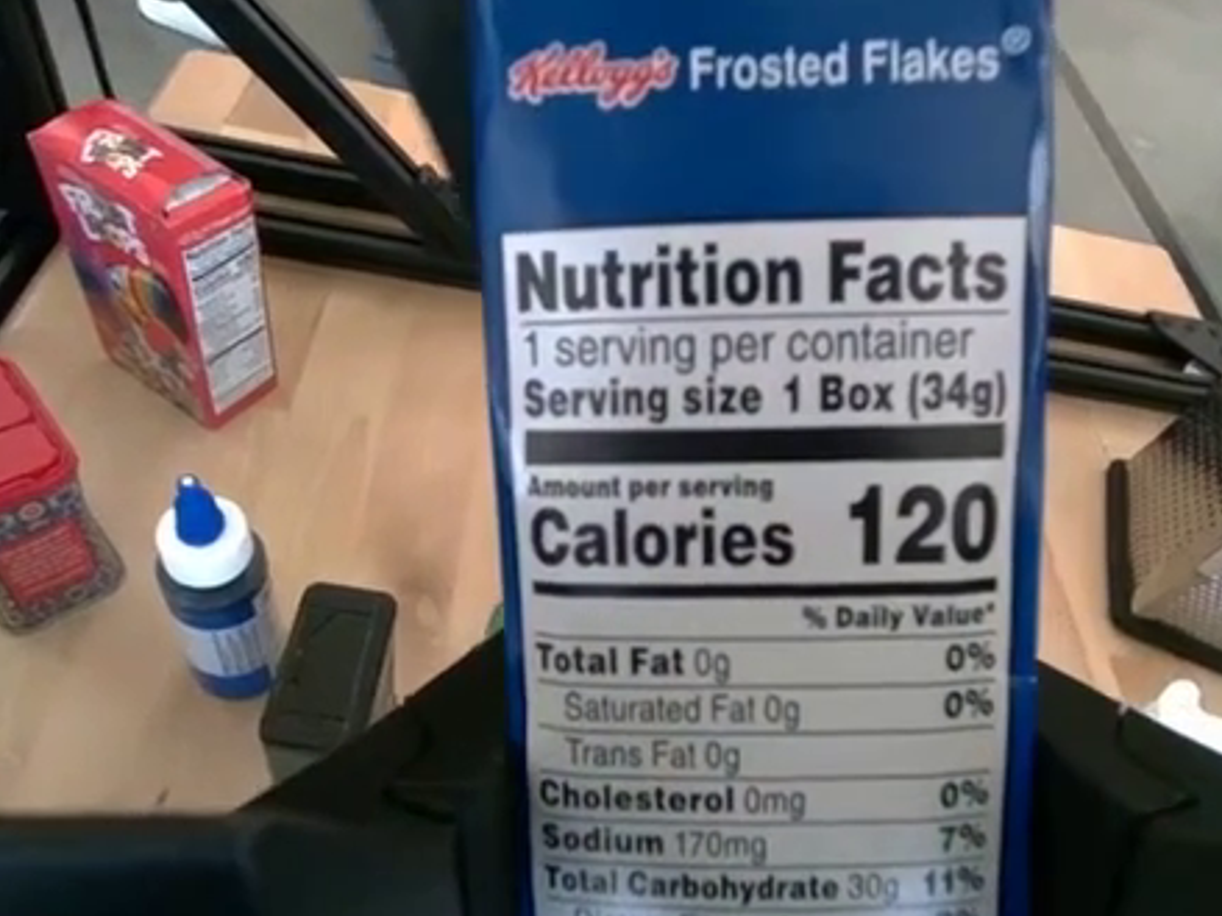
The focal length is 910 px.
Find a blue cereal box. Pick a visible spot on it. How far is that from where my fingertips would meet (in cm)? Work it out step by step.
Where the fingertips would meet: at (744, 633), depth ≈ 10.9 cm
Blue cereal box: at (761, 196), depth ≈ 6.1 cm
Forward = object depth - fingertip depth = 6.1 - 10.9 = -4.8 cm
Right of the fingertips ≈ -0.4 cm
Down from the fingertips ≈ -3.8 cm
Total distance = √(forward² + right² + down²) = √((-4.8)² + (-0.4)² + (-3.8)²) = 6.1 cm
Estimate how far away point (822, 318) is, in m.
0.062
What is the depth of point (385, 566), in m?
0.403
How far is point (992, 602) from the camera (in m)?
0.066
